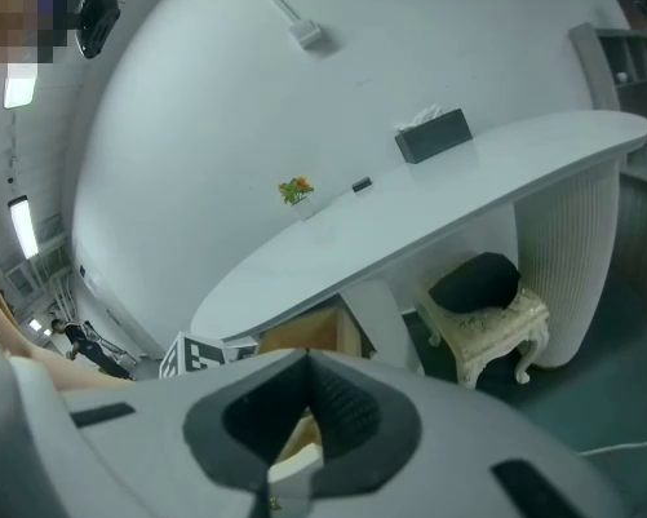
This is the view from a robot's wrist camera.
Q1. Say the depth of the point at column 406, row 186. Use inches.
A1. About 15.4 inches

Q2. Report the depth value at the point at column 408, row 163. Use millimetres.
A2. About 581 millimetres

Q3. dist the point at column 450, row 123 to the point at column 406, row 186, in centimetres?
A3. About 30.3 centimetres

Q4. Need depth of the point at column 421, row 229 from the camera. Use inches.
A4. About 8.6 inches

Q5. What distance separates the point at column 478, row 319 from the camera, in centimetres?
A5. About 38.3 centimetres

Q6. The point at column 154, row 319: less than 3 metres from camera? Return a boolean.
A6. True

